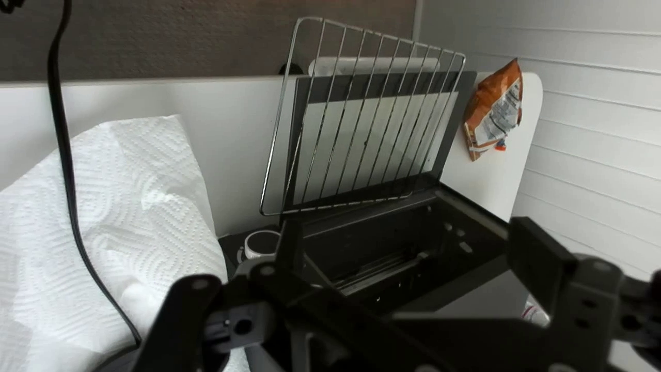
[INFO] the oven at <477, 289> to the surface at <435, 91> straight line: 238 mm
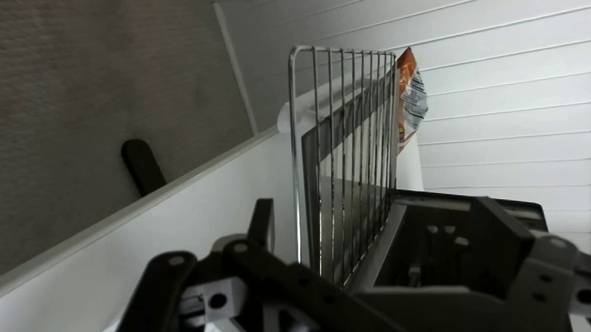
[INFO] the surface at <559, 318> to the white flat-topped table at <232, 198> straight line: 200 mm
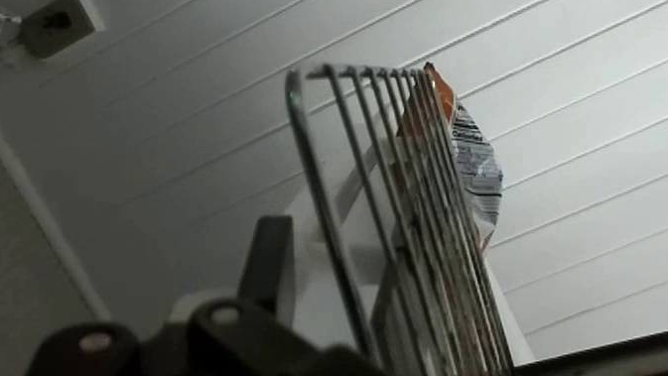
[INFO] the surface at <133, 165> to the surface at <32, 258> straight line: 218 mm
